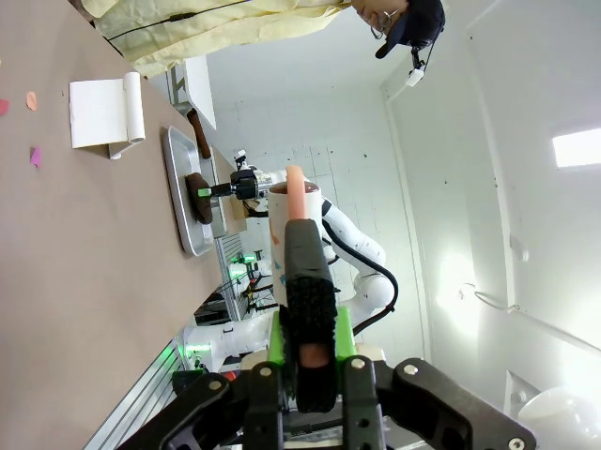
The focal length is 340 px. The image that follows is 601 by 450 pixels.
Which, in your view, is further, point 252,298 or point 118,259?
point 252,298

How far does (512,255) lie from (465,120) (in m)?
1.308

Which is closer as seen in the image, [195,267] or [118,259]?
[118,259]

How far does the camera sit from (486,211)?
2808 mm

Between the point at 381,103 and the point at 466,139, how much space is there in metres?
1.839

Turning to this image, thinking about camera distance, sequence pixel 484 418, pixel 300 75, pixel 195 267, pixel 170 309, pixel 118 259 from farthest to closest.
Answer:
pixel 300 75 → pixel 195 267 → pixel 170 309 → pixel 118 259 → pixel 484 418

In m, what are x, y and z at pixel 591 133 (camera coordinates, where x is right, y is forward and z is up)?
(1.745, 1.479, 0.670)

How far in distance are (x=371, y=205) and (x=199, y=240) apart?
362.6 cm

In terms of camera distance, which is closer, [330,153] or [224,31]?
[224,31]

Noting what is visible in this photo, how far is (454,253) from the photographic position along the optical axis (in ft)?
11.487

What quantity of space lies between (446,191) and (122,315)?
3.536 metres

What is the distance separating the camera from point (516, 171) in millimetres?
2310

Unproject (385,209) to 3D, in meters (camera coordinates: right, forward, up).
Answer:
(1.042, 4.414, 0.440)

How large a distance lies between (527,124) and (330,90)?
2.824m

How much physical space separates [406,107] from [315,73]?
3.941ft

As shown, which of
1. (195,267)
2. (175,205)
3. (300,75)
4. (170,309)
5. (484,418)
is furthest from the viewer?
(300,75)

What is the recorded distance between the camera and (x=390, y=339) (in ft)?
14.717

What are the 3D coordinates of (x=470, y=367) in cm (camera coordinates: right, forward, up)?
(188.4, 341.5, -144.6)

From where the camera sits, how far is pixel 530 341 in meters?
2.376

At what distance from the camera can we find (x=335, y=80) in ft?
13.069

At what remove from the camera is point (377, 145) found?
438.0cm

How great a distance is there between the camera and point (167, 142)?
805 millimetres

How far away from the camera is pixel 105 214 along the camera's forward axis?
46.1 centimetres
